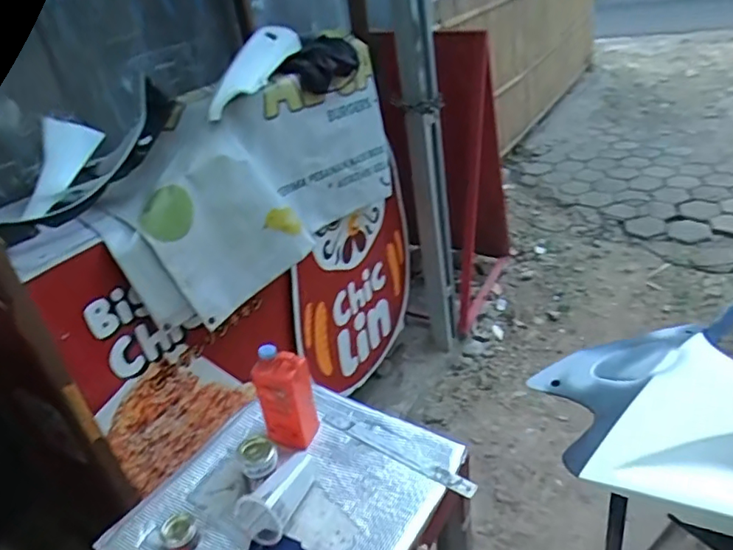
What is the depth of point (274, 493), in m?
0.951
